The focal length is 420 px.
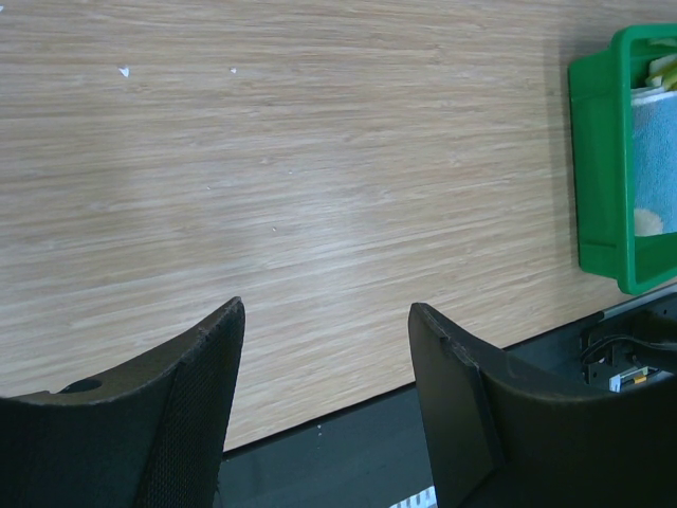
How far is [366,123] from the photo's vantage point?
0.322 m

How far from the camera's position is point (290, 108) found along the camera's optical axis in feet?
0.966

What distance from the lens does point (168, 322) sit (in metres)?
0.277

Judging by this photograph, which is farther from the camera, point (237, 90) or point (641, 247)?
point (641, 247)

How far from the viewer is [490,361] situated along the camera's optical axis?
0.088 metres

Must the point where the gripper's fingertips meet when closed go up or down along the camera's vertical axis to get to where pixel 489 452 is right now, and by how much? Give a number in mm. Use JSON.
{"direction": "down", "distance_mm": 17}

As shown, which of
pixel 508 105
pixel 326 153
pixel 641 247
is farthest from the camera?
pixel 641 247

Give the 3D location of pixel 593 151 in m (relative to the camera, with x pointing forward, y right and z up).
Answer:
(0.401, 0.248, 0.102)

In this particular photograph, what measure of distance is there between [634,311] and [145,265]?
1.770 feet

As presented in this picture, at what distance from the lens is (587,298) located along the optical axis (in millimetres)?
469

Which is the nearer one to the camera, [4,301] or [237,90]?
[4,301]

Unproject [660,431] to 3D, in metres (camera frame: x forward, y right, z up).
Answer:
(0.041, 0.032, -0.017)

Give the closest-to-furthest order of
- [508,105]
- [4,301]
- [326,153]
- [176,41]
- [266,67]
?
[4,301] → [176,41] → [266,67] → [326,153] → [508,105]

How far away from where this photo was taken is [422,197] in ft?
1.159

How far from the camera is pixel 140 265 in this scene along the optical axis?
0.265 m

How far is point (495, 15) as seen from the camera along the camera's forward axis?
36.3 centimetres

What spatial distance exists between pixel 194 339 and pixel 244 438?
0.240 m

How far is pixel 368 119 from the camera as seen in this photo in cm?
32.2

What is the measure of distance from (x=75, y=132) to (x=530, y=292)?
41.2cm

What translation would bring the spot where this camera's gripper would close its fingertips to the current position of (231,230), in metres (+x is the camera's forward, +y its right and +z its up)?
(0.138, -0.071, 0.036)

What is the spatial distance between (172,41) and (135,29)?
0.83 inches

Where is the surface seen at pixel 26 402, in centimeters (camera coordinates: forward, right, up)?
(4.2, -3.2, -1.5)

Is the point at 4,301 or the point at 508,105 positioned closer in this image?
the point at 4,301

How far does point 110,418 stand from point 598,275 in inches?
18.94

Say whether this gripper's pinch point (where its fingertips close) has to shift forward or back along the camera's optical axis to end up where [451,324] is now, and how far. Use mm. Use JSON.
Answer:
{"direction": "back", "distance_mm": 32}

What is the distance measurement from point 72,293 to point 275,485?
206mm

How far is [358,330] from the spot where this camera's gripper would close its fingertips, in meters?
0.198
